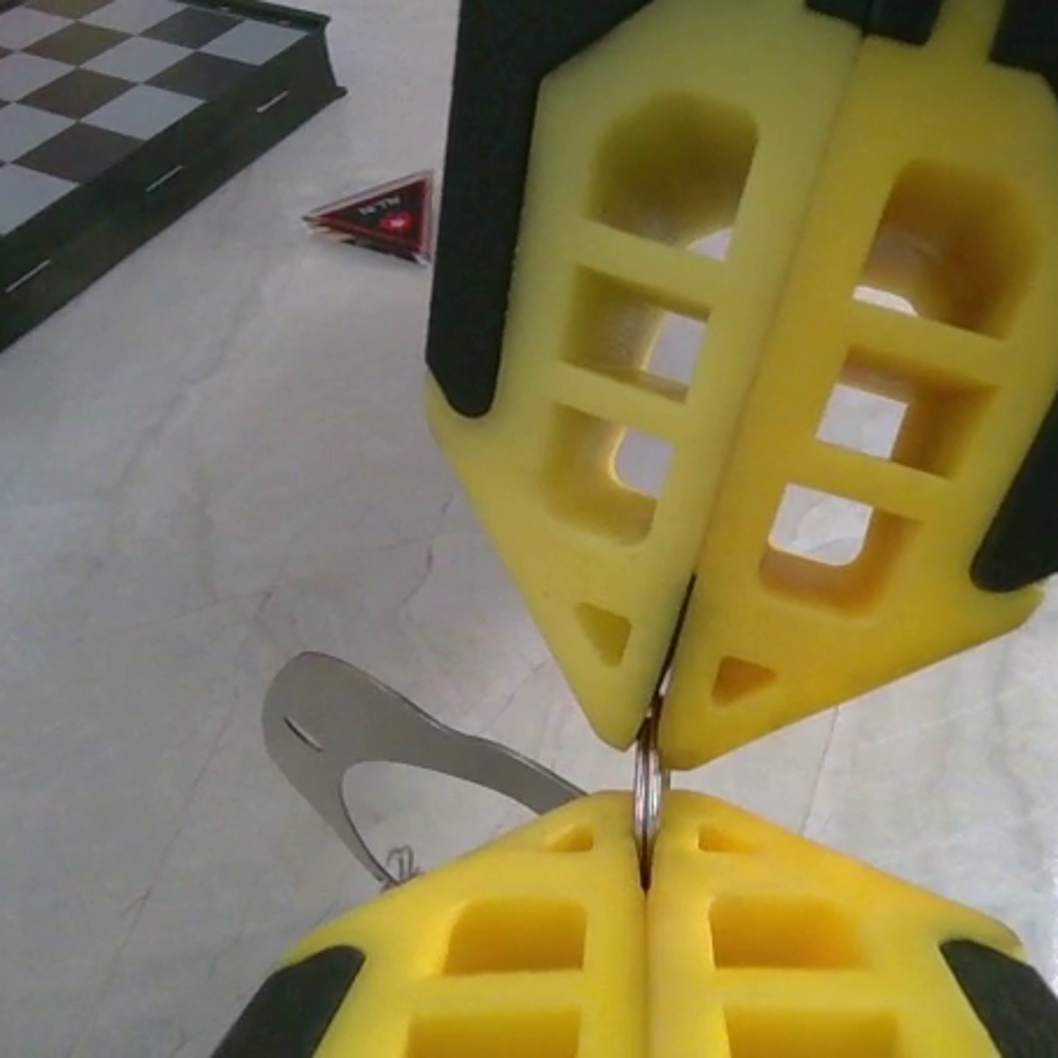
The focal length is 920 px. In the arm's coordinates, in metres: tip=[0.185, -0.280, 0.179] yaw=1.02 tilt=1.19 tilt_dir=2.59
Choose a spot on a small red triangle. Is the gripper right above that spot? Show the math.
Small red triangle: pixel (391, 218)
Going straight down, the gripper lands at: (648, 847)
Gap right in the image ≈ -0.115 m
Gap up in the image ≈ 0.350 m
Image right, in the arm's axes = (cos(yaw), sin(yaw)) = (cos(1.02), sin(1.02)) = (0.523, 0.852)
Image up, in the arm's axes = (-sin(yaw), cos(yaw)) = (-0.852, 0.523)
Move = gap right × image right + gap up × image up = -0.115 × (0.523, 0.852) + 0.350 × (-0.852, 0.523) = (-0.358, 0.085) m
New position = tip + move = (0.185, -0.280) + (-0.358, 0.085) = (-0.173, -0.195) m
Distance to move = √((-0.358)² + 0.085²) = 0.368 m
Lined up (within 0.02 m)? 0.368 ≥ 0.02, so no
